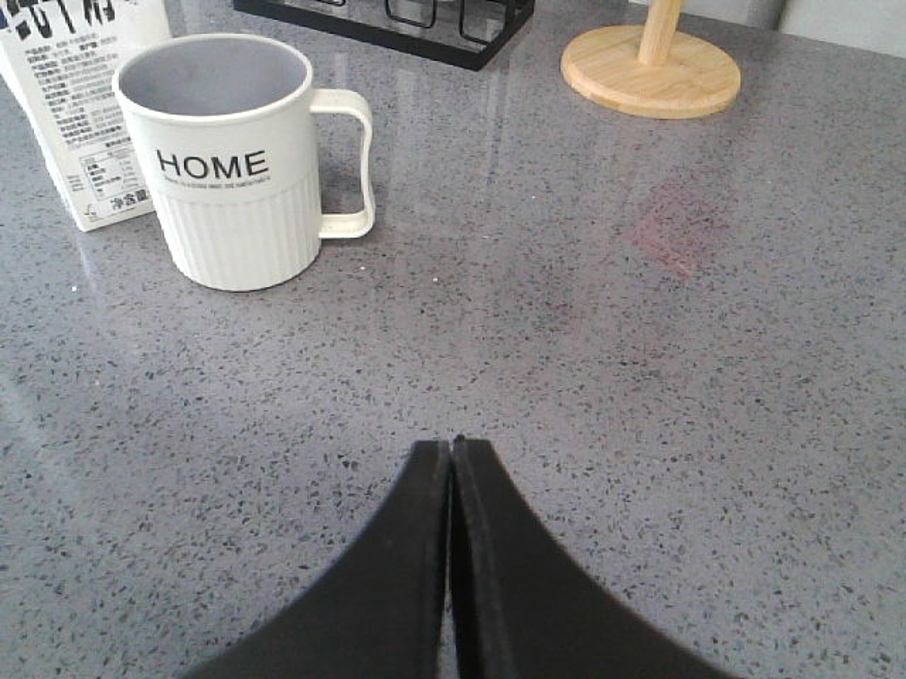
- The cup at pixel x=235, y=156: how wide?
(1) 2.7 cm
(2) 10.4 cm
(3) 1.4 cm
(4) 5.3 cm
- 2
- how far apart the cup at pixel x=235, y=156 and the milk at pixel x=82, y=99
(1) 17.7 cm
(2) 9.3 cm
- 2
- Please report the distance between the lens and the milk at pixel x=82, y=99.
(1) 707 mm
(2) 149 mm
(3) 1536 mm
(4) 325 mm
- 4
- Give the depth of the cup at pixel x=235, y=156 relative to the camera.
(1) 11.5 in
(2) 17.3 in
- 1
